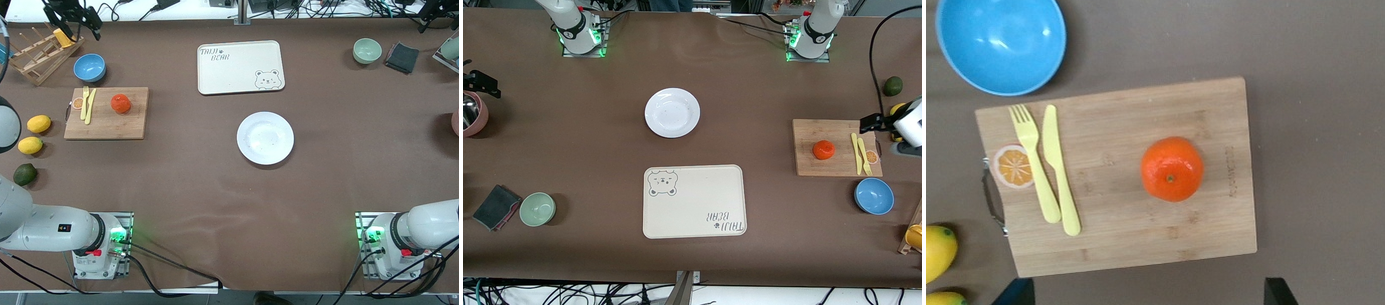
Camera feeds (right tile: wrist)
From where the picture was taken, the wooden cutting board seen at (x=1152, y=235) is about 51.6 centimetres away.
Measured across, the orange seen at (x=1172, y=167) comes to 7.2 centimetres.
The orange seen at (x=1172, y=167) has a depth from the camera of 43.1 centimetres.
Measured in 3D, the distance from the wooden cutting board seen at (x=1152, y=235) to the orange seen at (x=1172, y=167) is 13.1 centimetres.
